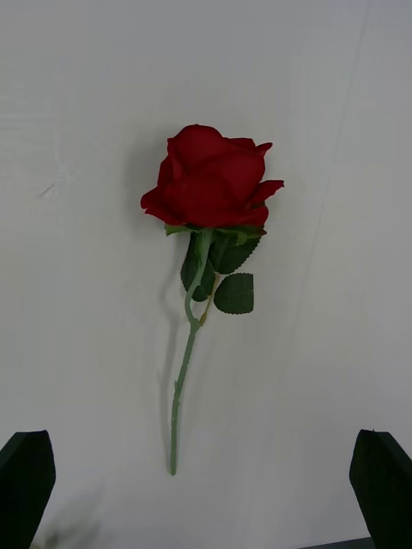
What's the distance between the surface at (x=301, y=453) and the surface at (x=208, y=233)?
A. 16.7 cm
B. 27.7 cm
B.
What's the distance from my viewpoint to the surface at (x=268, y=539)?
A. 330.7 cm
B. 39.2 cm
C. 162.4 cm
D. 79.7 cm
B.
How far do you reckon the surface at (x=113, y=406) is from the surface at (x=103, y=462)?
A. 1.5 cm
B. 3.1 cm
C. 6.1 cm
C.
I need to know: is the surface at (x=301, y=453) nearer the camera than the surface at (x=103, y=462) is?
A. Yes
B. No
B.
Depth ordering question: the surface at (x=208, y=233) in front of the surface at (x=113, y=406) relative to the camera?
A. No
B. Yes
B.
